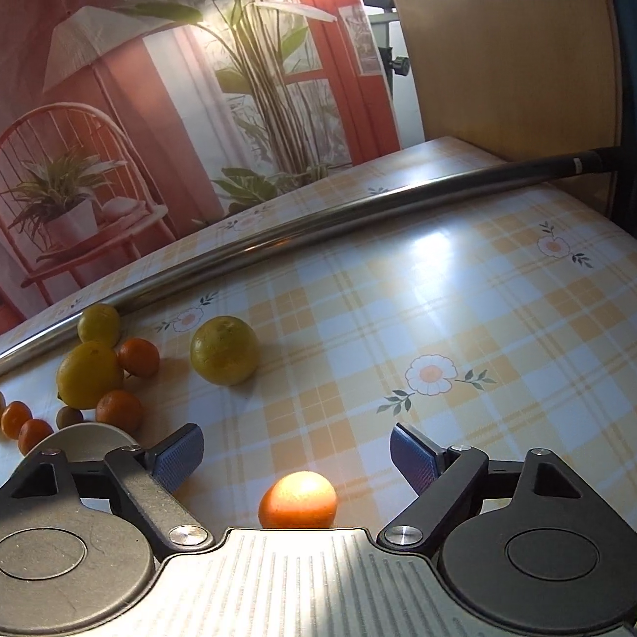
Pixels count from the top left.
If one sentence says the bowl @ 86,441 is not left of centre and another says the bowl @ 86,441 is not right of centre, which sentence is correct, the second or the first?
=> The second.
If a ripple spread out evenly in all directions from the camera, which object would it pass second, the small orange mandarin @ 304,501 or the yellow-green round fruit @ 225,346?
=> The yellow-green round fruit.
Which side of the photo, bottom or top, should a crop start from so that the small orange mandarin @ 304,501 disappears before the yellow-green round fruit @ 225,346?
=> Bottom.
